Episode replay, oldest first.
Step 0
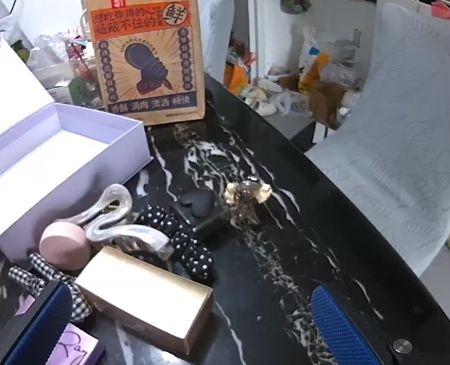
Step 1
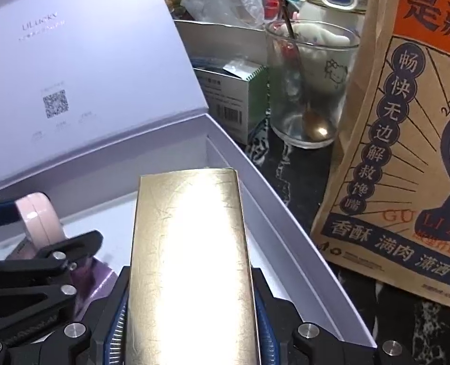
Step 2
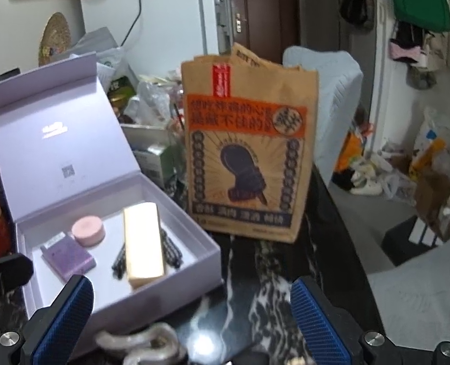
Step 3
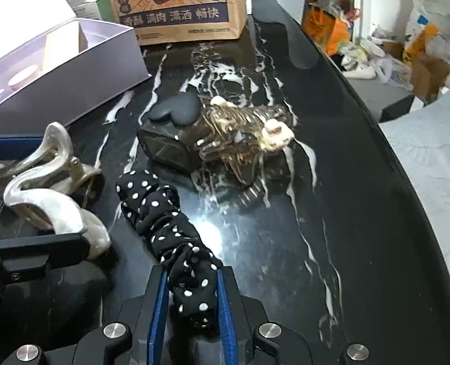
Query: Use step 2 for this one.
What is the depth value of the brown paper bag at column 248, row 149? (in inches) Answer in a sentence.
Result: In camera coordinates, the brown paper bag at column 248, row 149 has a depth of 13.5in.
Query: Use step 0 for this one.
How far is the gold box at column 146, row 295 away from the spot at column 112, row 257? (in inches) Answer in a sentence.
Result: The real-world distance between the gold box at column 146, row 295 and the spot at column 112, row 257 is approximately 1.9in.
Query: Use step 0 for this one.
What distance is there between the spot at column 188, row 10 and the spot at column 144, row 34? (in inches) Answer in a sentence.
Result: The spot at column 144, row 34 lies at a distance from the spot at column 188, row 10 of about 2.8in.
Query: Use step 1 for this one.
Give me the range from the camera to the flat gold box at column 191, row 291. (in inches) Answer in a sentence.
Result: The distance between the lens and the flat gold box at column 191, row 291 is 3.7in.
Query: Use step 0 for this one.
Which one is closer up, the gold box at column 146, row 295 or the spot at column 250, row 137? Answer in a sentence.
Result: Of the gold box at column 146, row 295 and the spot at column 250, row 137, the shallower in depth is the gold box at column 146, row 295.
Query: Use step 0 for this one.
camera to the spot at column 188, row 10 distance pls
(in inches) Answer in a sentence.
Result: In camera coordinates, the spot at column 188, row 10 has a depth of 13.6in.
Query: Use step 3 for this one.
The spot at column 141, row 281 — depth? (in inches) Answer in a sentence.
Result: The spot at column 141, row 281 appears at a camera distance of 5.4in.
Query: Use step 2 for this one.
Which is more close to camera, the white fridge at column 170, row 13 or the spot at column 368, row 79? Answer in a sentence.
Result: Of the white fridge at column 170, row 13 and the spot at column 368, row 79, the lower depth value goes to the white fridge at column 170, row 13.
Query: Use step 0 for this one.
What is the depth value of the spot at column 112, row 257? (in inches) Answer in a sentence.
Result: The distance from the camera to the spot at column 112, row 257 is 8.5in.
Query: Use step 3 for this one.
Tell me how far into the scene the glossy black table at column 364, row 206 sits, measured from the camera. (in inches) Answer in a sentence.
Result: The camera's distance to the glossy black table at column 364, row 206 comes out to 6.0in.
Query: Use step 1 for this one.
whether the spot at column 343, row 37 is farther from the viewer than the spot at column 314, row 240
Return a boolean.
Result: true
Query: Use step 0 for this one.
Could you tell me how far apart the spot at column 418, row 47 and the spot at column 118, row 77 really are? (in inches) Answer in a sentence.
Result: The segment joining the spot at column 418, row 47 and the spot at column 118, row 77 has a length of 29.3in.
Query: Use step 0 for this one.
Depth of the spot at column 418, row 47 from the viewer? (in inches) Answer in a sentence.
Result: Measured from the camera, the spot at column 418, row 47 is 23.4in away.
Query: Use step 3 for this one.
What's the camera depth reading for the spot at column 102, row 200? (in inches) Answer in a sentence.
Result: In camera coordinates, the spot at column 102, row 200 has a depth of 7.0in.
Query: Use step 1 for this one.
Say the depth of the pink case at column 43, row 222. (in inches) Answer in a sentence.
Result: Measured from the camera, the pink case at column 43, row 222 is 5.6in away.
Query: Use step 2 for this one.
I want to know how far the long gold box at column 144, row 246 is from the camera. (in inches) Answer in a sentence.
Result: The long gold box at column 144, row 246 lies at roughly 12.8in from the camera.
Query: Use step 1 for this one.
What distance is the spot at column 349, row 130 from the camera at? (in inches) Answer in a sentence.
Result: The range from the camera to the spot at column 349, row 130 is 6.9in.
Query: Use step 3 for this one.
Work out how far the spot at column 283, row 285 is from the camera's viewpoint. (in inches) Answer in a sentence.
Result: Along the camera's viewing axis, the spot at column 283, row 285 is 5.1in out.
